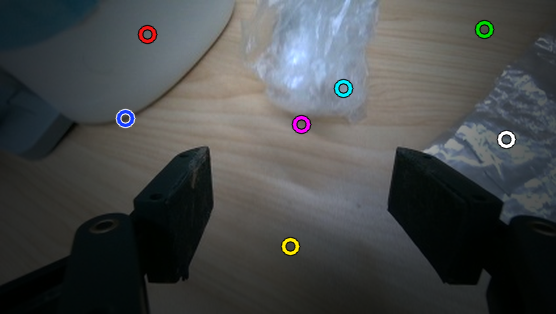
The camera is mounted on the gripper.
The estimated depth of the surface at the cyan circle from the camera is 12.7 centimeters.
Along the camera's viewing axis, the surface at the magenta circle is 16.7 centimeters out.
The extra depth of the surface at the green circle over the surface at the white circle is 5.9 centimeters.
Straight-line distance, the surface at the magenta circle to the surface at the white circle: 10.0 centimeters.
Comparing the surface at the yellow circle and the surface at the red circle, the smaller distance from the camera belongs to the surface at the yellow circle.
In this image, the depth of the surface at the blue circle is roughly 18.7 centimeters.
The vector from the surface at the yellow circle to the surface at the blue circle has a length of 13.8 centimeters.
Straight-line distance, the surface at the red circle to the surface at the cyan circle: 11.5 centimeters.
